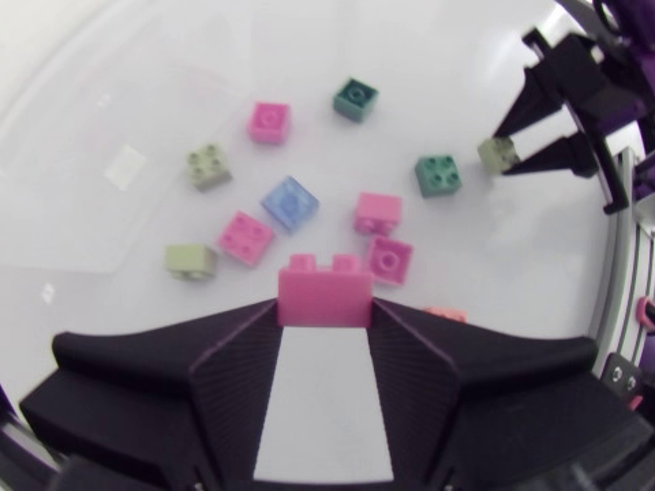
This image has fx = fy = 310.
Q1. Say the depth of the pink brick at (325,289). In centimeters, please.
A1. about 9.9 centimeters

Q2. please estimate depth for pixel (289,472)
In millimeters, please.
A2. about 199 millimeters

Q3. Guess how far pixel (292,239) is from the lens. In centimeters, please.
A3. about 24.3 centimeters

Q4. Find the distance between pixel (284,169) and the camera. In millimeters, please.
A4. about 256 millimeters

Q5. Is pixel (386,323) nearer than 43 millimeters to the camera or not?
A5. nope

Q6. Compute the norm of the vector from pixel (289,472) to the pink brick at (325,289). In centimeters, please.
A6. about 19.9 centimeters

